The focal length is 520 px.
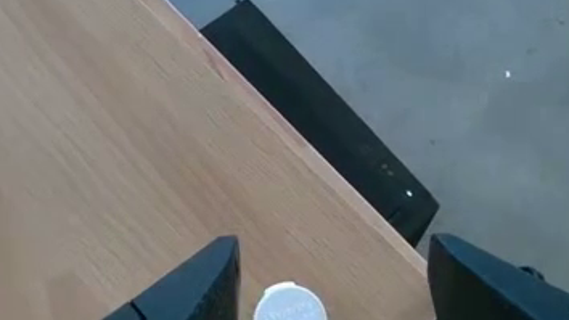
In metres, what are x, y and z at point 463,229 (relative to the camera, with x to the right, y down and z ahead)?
(0.438, 0.169, 1.262)

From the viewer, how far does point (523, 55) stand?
4.674 feet

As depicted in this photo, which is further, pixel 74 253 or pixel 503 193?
pixel 503 193

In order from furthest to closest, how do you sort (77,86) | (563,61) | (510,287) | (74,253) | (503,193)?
(563,61), (503,193), (77,86), (74,253), (510,287)

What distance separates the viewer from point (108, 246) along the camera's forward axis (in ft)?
0.820

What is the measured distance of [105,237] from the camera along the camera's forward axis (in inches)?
9.88

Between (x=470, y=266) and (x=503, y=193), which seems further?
(x=503, y=193)

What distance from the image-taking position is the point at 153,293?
7.8 centimetres

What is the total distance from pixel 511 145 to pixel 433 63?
0.974 ft

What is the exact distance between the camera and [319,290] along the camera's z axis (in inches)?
9.80

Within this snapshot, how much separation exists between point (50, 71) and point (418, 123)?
1160mm

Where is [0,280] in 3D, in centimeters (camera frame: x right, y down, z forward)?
(-12.9, 5.5, 23.7)

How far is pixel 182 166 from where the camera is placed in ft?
0.871

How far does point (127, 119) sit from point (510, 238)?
3.960 feet

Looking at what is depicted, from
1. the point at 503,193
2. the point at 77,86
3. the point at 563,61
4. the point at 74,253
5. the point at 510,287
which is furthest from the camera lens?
the point at 563,61

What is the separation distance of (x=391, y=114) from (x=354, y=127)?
46.8 cm

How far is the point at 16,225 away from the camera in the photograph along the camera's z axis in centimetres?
24.6

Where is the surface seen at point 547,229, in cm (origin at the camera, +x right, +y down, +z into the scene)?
(66.0, 17.4, 129.0)

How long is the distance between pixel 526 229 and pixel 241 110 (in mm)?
1201

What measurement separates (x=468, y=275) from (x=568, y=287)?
4.515 ft

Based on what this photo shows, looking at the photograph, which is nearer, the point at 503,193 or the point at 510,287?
the point at 510,287

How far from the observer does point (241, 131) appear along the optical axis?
0.275m

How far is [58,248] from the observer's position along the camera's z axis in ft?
0.806
